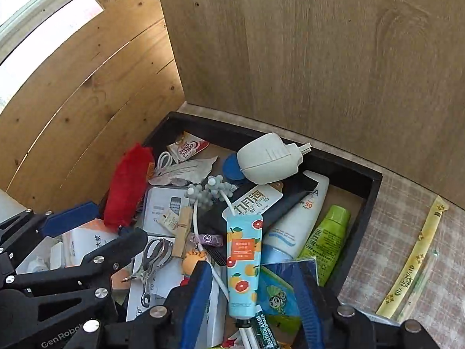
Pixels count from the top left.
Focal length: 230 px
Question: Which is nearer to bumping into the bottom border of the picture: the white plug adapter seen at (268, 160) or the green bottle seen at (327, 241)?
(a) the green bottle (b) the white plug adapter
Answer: (a) the green bottle

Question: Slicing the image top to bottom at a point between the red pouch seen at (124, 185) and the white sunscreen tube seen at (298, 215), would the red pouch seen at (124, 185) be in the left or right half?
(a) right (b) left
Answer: (b) left

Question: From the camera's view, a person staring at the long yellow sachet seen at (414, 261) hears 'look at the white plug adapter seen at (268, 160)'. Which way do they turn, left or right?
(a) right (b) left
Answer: (b) left

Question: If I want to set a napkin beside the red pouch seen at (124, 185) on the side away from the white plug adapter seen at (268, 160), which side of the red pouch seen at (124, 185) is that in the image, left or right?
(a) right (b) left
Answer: (b) left

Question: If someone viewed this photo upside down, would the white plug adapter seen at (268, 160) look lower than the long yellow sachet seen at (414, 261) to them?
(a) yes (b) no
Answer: (a) yes

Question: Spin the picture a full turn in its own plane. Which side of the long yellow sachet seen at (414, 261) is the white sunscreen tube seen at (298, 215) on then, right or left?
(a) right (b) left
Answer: (b) left

